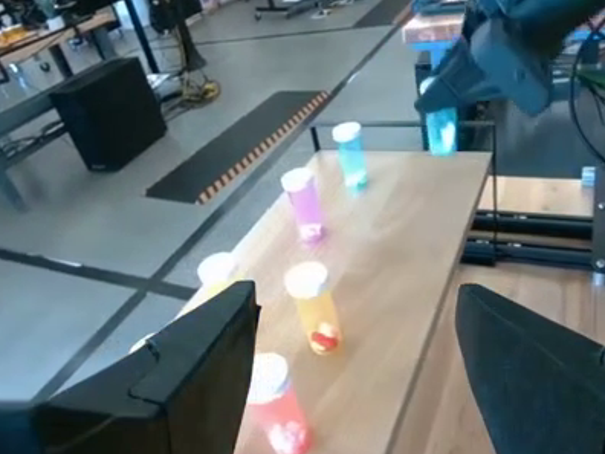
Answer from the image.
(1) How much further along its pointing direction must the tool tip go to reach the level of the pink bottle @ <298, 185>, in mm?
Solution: Approx. 298 millimeters
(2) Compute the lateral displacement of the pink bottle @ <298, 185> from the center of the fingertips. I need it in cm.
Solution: 3.0 centimeters to the left
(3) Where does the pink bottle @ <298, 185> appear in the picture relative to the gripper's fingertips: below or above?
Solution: Above
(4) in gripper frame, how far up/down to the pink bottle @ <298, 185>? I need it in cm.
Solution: 5.7 centimeters down
